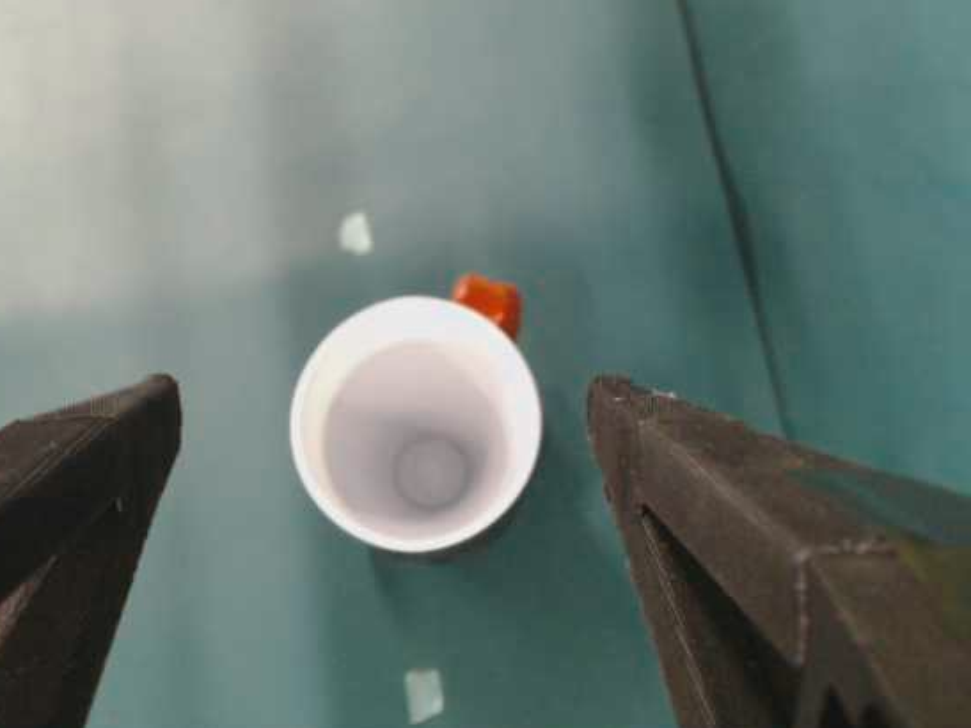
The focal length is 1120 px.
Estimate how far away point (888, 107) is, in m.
0.46
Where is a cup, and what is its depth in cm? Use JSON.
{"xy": [419, 425], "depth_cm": 41.3}
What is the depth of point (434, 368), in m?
0.38
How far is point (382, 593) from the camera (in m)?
0.42
